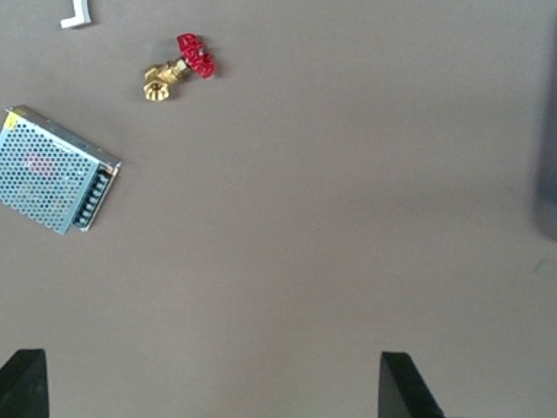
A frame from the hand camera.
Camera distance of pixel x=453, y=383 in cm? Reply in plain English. Pixel x=453, y=383 sits about 70.3 centimeters away.
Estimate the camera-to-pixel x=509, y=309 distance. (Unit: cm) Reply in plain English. Approximately 67.3 centimeters.
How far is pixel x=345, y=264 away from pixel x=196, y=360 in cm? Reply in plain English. Approximately 22.0 centimeters.
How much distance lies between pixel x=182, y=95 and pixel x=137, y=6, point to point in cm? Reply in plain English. About 10.4 centimeters apart.
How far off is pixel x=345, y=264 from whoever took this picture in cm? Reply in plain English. Roughly 65.9 centimeters.
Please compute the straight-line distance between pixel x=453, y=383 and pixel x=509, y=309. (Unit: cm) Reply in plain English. Just about 11.4 centimeters.
